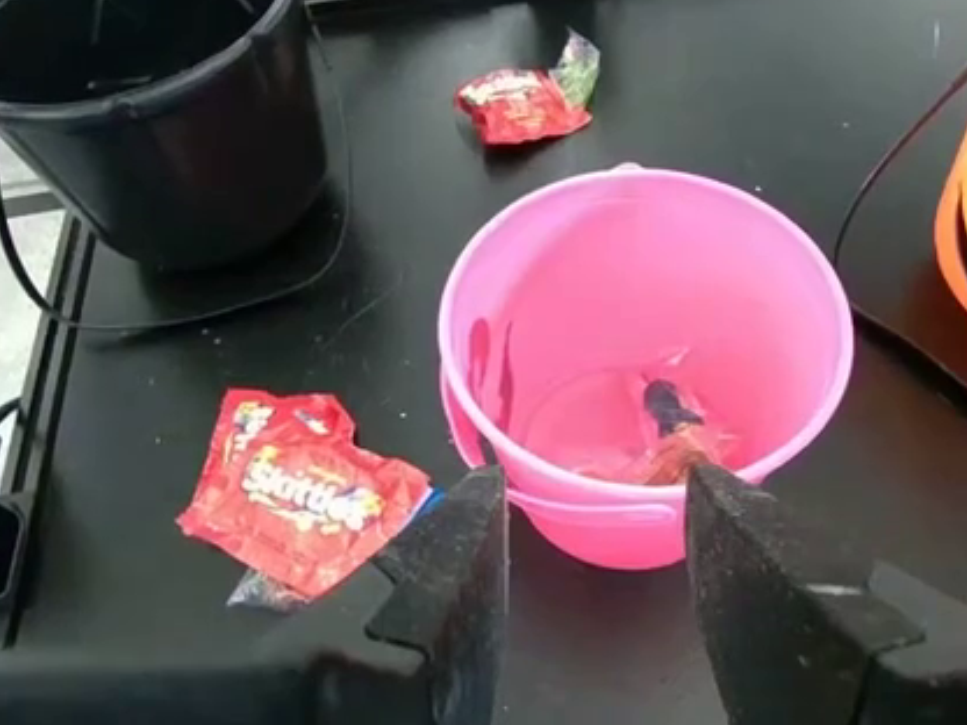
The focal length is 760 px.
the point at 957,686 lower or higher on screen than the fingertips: Lower.
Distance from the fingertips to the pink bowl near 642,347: 26.6 cm.
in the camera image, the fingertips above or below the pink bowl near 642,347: Below.
